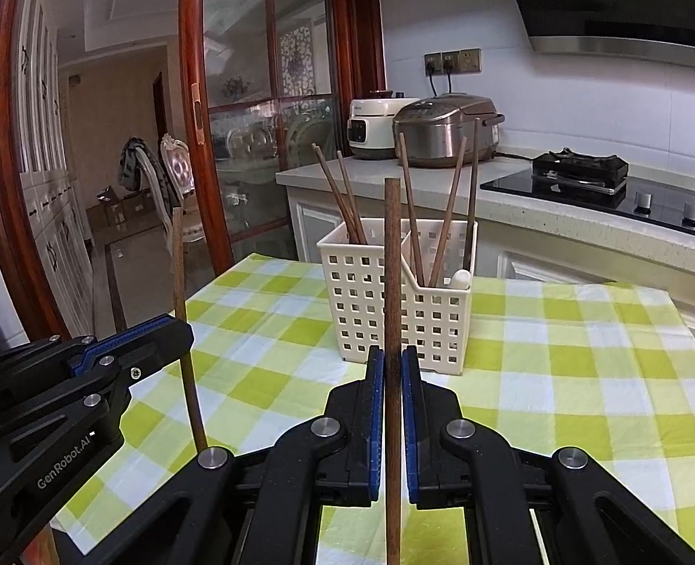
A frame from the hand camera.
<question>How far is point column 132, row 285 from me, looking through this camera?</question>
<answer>264.2 centimeters</answer>
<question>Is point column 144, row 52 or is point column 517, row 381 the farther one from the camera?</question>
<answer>point column 144, row 52</answer>
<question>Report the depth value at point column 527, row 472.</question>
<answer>6.7 centimeters</answer>
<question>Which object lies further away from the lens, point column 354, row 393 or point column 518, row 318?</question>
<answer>point column 518, row 318</answer>
